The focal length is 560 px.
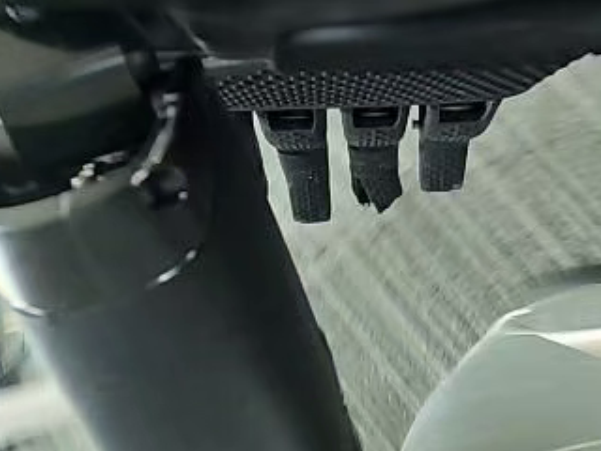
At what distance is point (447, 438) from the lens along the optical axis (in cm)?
13.2

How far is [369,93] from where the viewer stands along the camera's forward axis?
0.262 feet

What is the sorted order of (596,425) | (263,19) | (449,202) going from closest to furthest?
(263,19), (596,425), (449,202)

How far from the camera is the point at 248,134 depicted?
0.248 ft

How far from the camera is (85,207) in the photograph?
5.9 cm

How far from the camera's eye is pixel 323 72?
66mm

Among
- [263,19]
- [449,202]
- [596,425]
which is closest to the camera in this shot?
[263,19]

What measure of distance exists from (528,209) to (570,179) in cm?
4.9

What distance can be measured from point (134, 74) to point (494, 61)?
3.8cm

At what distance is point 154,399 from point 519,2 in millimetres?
60

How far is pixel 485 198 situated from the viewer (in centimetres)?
62.4

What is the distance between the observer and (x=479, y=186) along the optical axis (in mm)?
627

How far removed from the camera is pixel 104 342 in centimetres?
6.7

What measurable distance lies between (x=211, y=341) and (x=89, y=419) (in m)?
0.022

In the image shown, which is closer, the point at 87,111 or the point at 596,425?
the point at 87,111

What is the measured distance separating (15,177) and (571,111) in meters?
0.612

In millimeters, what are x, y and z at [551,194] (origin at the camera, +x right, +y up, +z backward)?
(259, 32, -590)

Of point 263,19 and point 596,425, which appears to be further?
point 596,425

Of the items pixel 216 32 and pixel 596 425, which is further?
pixel 596 425

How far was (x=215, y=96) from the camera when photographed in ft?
0.223

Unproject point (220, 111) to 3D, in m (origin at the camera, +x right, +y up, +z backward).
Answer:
(-0.009, 0.013, -0.068)

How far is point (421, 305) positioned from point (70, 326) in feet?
2.030

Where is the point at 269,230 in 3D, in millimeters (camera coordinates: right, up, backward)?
(-4, -1, -76)
